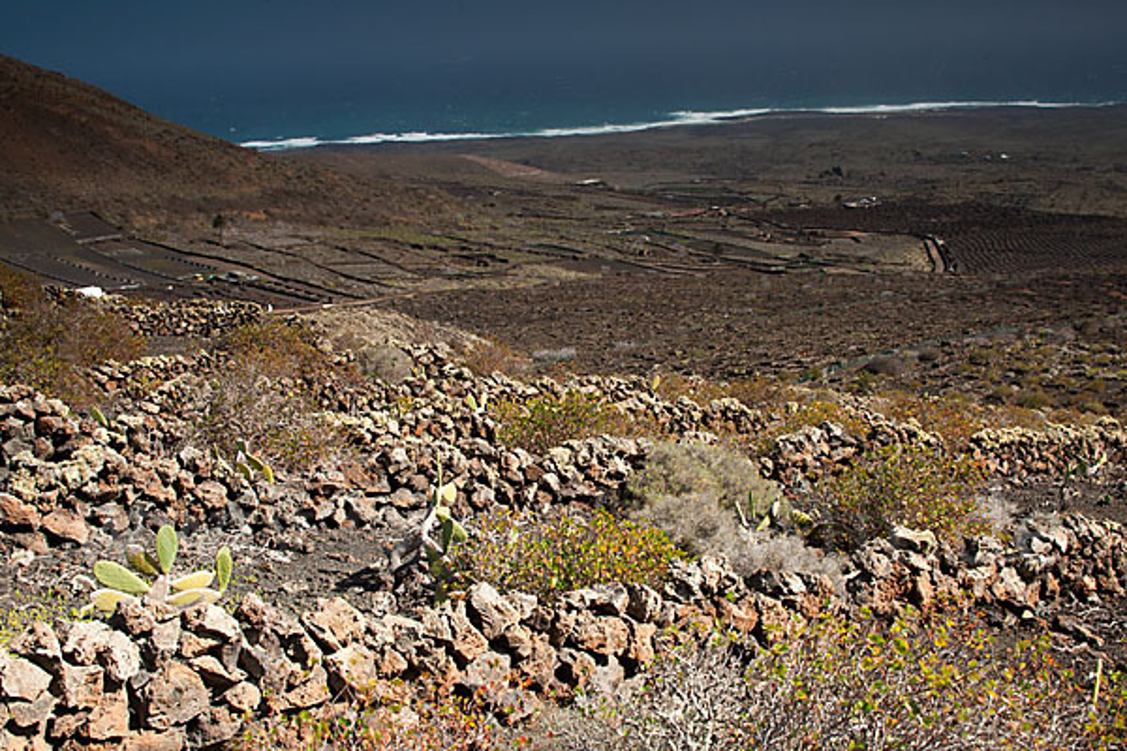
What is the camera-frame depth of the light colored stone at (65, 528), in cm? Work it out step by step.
Opposite edges: (40, 523), (90, 530)
Physical size across the line of sight ≈ 31.7 cm
Apparent size = sqrt((90 - 40)^2 + (530 - 523)^2) = 50 px
Focal length ≈ 840 px
Distance from the camera = focal length * physical size / apparent size = 840 * 31.7 / 50 = 532.6 cm
